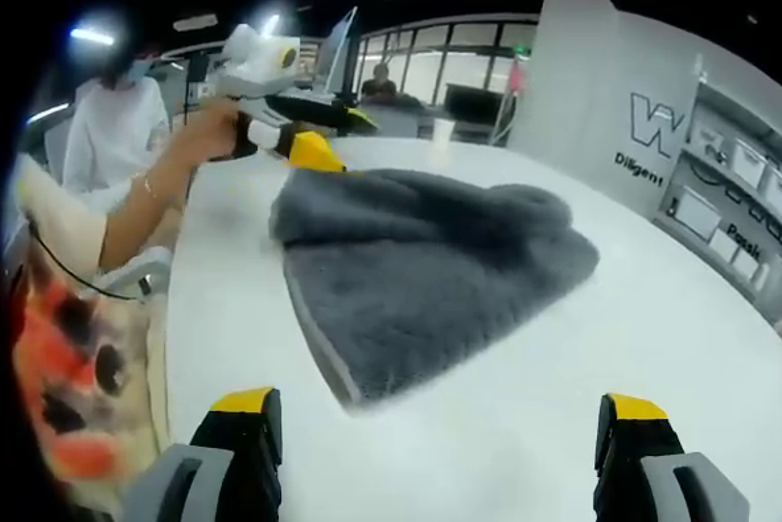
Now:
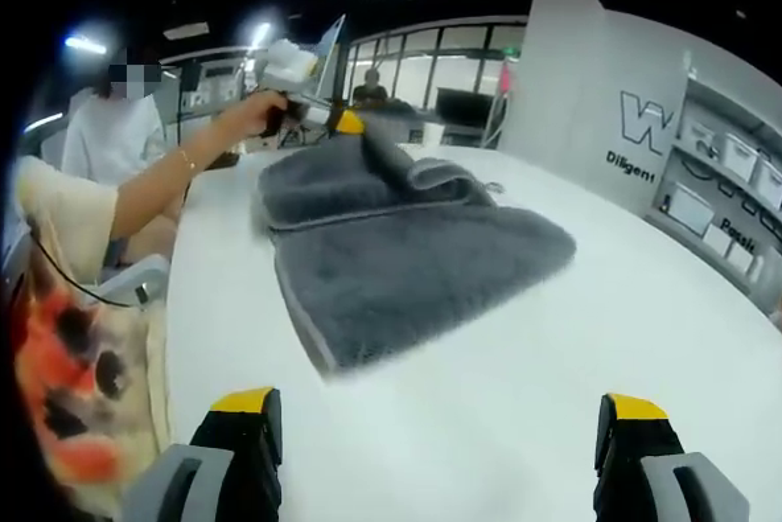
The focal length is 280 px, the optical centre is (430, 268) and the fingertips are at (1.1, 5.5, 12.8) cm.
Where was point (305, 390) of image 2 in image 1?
[317, 406]
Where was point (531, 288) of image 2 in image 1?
[558, 302]
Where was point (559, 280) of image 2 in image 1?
[583, 292]
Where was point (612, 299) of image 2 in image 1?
[626, 306]
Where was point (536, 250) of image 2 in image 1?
[562, 262]
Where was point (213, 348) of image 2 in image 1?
[217, 355]
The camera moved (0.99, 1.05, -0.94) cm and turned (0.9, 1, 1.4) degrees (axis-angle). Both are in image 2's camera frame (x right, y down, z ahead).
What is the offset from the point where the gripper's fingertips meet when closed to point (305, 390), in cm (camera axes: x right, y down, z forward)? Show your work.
Same point in image 1: (317, 406)
Lens distortion: too large to triangulate
Depth ≈ 14.2 cm
Right of the camera ≈ -7.3 cm
Down from the camera ≈ 7.2 cm
From the fingertips = (right, down, depth) − fingertips = (-7.3, 7.2, 14.2) − (1.1, 5.5, 12.8) = (-8.4, 1.7, 1.4) cm
Between the fingers? no
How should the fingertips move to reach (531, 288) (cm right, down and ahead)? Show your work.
Same point in image 1: (558, 302)
Lens distortion: too large to triangulate
Depth ≈ 27.4 cm
Right of the camera ≈ 10.4 cm
Down from the camera ≈ 2.1 cm
From the fingertips = (right, down, depth) − fingertips = (10.4, 2.1, 27.4) − (1.1, 5.5, 12.8) = (9.3, -3.4, 14.6) cm
Between the fingers? no
